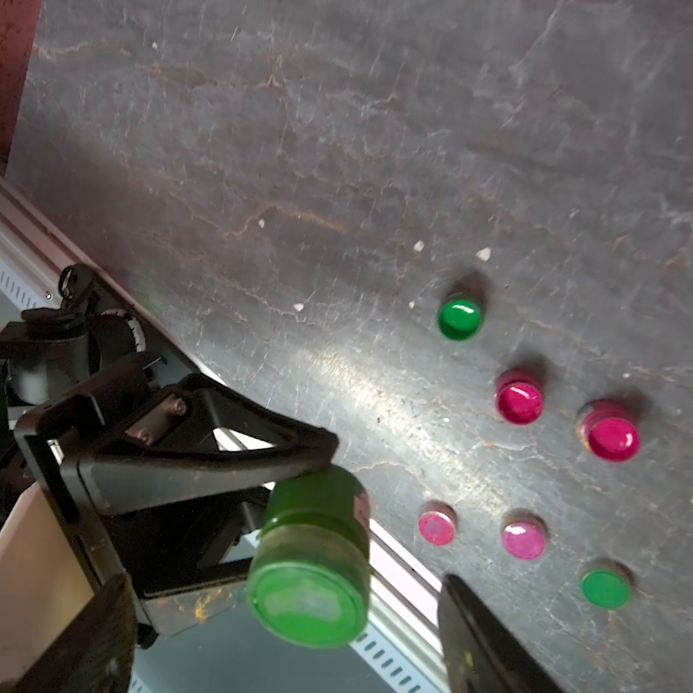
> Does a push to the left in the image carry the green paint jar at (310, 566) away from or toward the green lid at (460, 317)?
Away from
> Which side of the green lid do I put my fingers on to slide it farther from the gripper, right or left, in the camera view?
Left
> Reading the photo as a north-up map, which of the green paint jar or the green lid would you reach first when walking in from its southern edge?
The green paint jar
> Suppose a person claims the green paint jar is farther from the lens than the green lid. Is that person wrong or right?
Wrong
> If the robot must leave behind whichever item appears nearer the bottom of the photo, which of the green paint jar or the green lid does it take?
The green lid
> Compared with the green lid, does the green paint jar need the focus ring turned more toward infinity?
No
